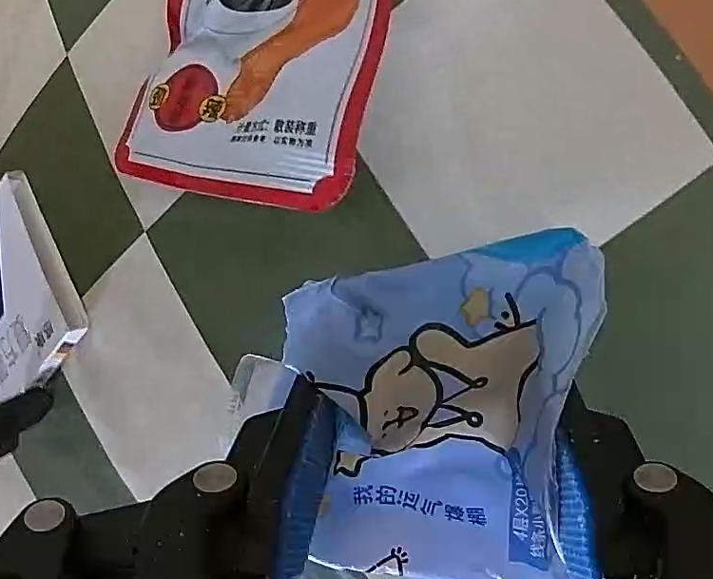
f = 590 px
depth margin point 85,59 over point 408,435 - 8.3 cm
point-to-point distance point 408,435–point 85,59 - 17.3 cm
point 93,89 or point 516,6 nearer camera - point 516,6
